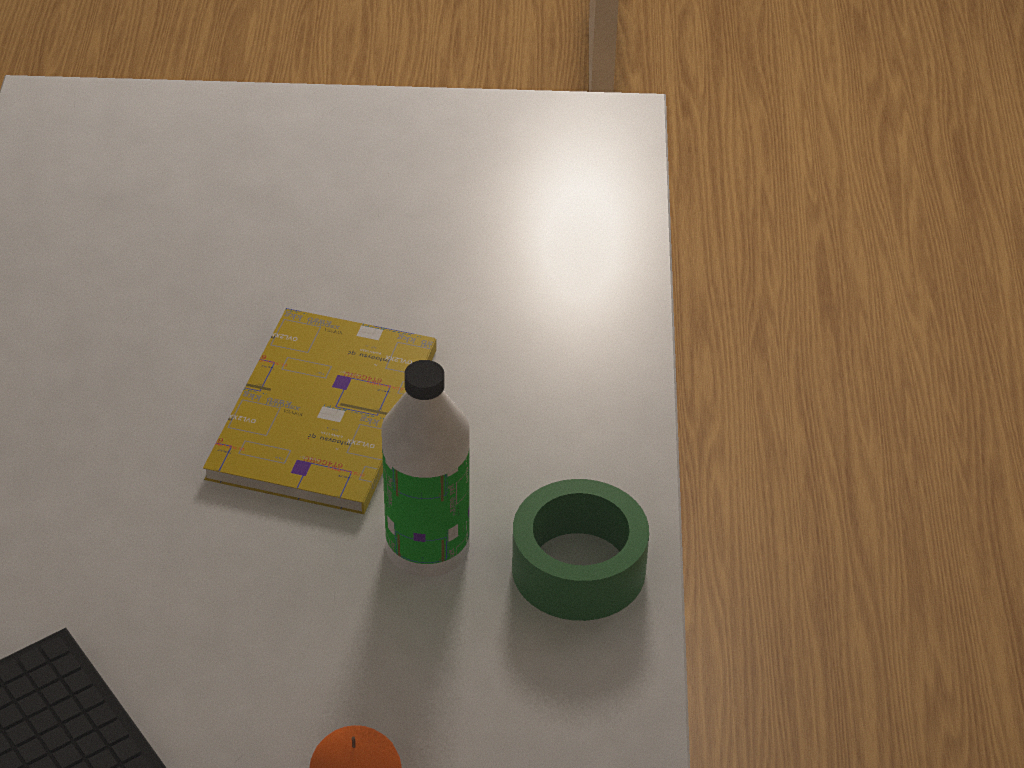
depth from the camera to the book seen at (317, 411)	1.85 m
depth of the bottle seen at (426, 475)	1.65 m
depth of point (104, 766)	1.58 m
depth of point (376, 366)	1.89 m
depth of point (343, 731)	1.56 m
